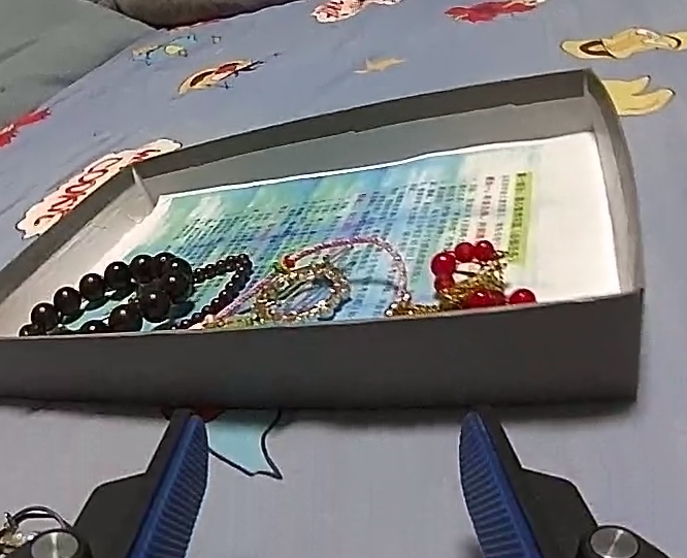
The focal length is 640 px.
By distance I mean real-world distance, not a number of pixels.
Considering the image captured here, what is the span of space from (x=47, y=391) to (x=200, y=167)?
19.0 cm

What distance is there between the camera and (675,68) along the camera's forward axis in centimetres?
37.1

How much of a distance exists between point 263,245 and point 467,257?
12.0cm

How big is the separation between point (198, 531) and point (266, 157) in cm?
24.9

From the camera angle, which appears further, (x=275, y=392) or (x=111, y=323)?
(x=111, y=323)

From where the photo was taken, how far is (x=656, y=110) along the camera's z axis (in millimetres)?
311

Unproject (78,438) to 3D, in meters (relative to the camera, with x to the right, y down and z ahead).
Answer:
(-0.097, 0.059, 0.214)

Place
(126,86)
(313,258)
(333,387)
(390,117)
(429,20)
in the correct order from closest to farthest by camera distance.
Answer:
(333,387) → (313,258) → (390,117) → (429,20) → (126,86)

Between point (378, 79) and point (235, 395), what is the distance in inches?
15.50

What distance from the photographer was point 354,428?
0.182 m

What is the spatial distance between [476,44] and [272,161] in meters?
0.285

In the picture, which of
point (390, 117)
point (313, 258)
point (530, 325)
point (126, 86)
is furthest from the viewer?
point (126, 86)

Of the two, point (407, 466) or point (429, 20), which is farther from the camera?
point (429, 20)

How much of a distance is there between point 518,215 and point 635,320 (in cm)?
12.0

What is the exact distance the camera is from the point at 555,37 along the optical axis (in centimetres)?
50.6

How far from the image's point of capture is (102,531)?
0.083 metres

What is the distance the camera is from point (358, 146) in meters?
0.347

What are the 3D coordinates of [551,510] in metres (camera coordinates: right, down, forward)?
(0.031, 0.034, 0.087)

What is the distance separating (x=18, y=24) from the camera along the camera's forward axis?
1043 mm

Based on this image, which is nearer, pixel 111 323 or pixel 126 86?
pixel 111 323

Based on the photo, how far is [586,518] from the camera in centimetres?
8.6

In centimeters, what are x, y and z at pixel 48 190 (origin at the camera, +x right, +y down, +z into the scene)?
(-25.6, -7.7, 50.9)

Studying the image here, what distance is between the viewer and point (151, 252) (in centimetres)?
34.5
